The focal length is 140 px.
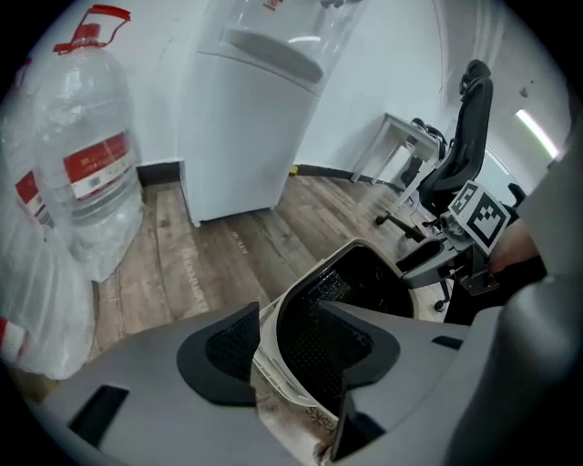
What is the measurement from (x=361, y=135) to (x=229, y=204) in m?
1.17

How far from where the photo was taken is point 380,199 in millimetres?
1342

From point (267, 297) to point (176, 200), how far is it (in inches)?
17.06

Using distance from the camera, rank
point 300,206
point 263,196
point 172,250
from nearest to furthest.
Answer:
point 172,250
point 263,196
point 300,206

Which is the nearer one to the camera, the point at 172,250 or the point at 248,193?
the point at 172,250

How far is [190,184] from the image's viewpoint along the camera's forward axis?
254 millimetres

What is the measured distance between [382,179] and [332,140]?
6.185 ft

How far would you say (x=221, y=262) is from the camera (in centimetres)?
31.6

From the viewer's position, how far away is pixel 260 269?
34.2cm

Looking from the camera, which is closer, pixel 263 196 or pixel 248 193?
pixel 248 193

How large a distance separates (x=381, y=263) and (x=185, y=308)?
1.307ft

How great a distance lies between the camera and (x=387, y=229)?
2.798ft

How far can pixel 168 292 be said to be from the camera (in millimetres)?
221

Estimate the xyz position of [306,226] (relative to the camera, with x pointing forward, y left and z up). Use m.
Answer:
(0.533, -0.062, 0.033)

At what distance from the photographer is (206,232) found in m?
0.35

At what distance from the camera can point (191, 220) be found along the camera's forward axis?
0.33 m

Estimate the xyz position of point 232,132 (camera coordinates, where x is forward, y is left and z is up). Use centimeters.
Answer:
(22.7, 11.7, 20.6)
